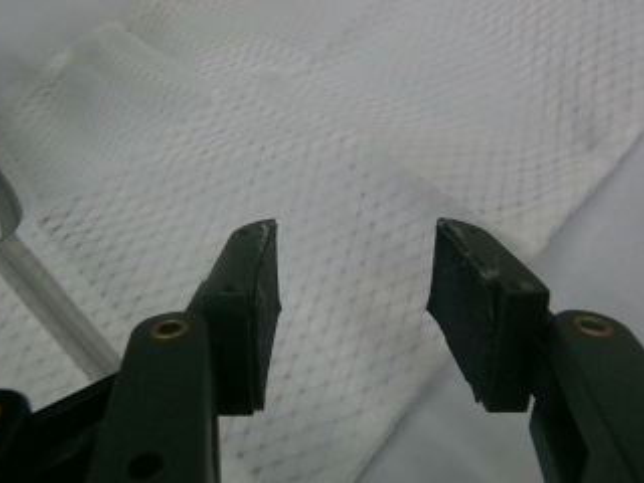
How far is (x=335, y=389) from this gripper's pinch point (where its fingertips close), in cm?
5.0

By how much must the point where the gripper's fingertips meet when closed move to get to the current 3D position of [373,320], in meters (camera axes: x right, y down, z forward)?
(0.007, 0.019, 0.039)

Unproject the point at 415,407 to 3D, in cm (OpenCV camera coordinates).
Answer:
(2.9, 5.2, 13.5)

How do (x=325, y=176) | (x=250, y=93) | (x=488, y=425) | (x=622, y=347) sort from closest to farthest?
(x=622, y=347) → (x=488, y=425) → (x=325, y=176) → (x=250, y=93)

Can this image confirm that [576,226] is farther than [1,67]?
No

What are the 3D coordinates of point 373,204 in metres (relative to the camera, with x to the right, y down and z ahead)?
(0.021, -0.015, 0.176)

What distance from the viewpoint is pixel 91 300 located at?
0.181 m

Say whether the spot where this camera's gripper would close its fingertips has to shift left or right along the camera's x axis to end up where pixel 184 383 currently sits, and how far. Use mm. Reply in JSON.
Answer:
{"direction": "left", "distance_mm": 30}

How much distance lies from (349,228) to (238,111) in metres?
0.093

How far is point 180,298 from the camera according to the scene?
172 millimetres

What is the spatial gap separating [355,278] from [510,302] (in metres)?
0.091

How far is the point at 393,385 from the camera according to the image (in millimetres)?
138

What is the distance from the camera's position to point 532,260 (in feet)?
0.494

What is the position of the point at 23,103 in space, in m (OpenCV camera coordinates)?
(-0.181, -0.084, 0.267)

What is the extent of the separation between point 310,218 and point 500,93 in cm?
10.2

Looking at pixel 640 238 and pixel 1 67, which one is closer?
pixel 640 238

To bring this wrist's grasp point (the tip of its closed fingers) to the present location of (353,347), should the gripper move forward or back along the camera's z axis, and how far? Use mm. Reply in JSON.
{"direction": "forward", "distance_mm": 36}

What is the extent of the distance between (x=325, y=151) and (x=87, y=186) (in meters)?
0.120

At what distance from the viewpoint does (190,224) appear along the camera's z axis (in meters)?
0.191

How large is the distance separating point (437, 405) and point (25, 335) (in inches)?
6.40

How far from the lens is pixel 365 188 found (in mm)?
181

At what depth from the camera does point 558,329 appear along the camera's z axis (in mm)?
69

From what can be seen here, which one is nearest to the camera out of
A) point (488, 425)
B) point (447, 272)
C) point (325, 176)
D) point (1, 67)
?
point (447, 272)

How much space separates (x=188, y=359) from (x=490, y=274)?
0.172ft

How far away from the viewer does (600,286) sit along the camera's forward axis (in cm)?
14.1

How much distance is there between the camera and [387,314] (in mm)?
151

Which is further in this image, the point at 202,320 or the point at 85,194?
the point at 85,194
